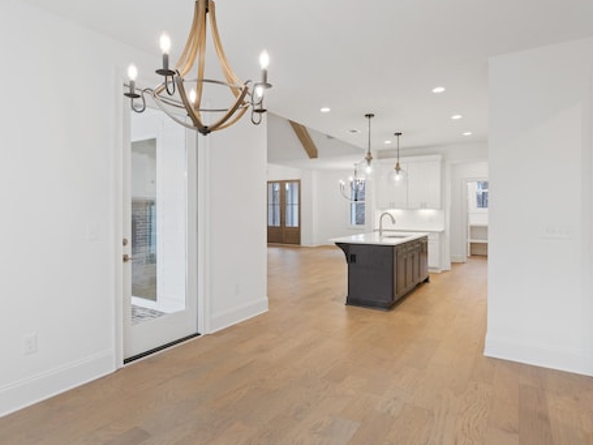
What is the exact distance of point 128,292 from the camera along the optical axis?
319cm

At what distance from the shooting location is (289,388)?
9.17 feet

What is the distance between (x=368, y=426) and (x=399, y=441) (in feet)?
0.70

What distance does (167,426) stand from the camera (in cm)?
230

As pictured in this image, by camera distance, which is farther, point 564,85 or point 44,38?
point 564,85

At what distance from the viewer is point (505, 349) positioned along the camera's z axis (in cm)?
340

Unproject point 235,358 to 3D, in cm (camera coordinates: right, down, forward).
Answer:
(-55, 121, 334)

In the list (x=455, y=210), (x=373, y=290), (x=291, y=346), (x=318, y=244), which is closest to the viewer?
(x=291, y=346)

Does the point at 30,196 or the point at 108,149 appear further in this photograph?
the point at 108,149

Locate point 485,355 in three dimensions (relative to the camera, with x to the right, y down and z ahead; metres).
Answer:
(1.71, 1.21, 3.45)

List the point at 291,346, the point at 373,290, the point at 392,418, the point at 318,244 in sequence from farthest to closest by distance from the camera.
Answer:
1. the point at 318,244
2. the point at 373,290
3. the point at 291,346
4. the point at 392,418

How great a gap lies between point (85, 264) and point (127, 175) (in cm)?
79

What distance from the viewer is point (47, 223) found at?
8.65ft

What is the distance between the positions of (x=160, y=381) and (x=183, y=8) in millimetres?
2751

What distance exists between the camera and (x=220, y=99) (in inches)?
162

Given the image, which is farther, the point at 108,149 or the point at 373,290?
the point at 373,290

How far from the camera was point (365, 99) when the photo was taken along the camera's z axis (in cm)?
476

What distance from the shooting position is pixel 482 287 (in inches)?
251

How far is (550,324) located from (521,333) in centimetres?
24

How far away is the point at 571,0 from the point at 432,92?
1.91 meters

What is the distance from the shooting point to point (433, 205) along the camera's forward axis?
8.00 m

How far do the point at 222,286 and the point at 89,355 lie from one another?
1504 millimetres

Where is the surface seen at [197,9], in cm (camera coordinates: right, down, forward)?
(-43, -92, 160)
